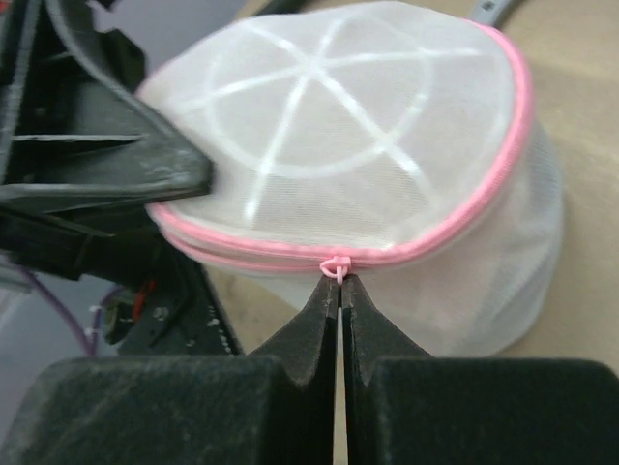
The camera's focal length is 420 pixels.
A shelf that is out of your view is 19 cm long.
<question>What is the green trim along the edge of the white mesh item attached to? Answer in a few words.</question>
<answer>The trim is pink, not green.</answer>
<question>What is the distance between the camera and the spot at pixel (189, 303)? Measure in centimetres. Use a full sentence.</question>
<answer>The distance between the camera and the spot at pixel (189, 303) comes out to 40.1 centimeters.</answer>
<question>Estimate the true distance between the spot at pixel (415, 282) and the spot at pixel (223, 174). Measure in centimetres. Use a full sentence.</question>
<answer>The estimated distance from the spot at pixel (223, 174) to the spot at pixel (415, 282) is 8.1 centimeters.</answer>
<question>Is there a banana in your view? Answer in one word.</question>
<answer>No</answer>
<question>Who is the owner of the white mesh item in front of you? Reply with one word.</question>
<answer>Unknown</answer>
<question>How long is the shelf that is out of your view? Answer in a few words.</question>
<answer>19 cm</answer>
